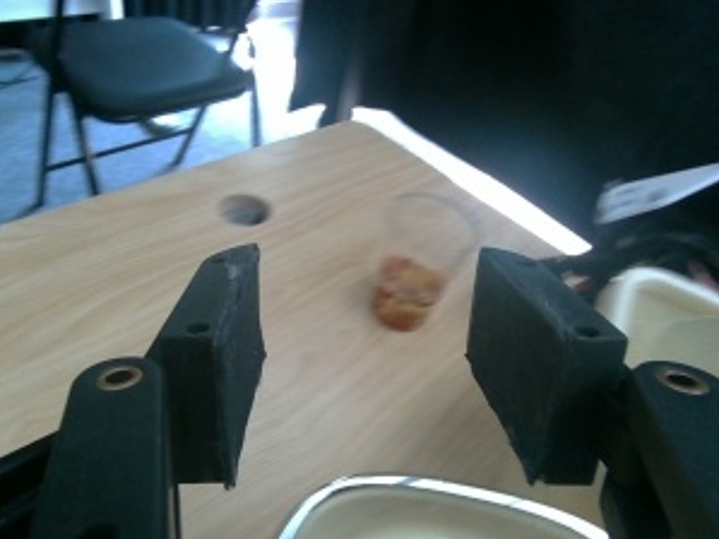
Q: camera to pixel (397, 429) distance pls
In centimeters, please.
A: About 36 cm
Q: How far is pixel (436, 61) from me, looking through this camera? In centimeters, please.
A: About 151 cm
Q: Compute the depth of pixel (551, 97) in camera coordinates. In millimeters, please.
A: About 1326 mm
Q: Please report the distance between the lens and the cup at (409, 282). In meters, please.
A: About 0.39 m
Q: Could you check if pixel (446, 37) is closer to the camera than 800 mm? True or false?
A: False
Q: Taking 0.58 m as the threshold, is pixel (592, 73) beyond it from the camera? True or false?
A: True
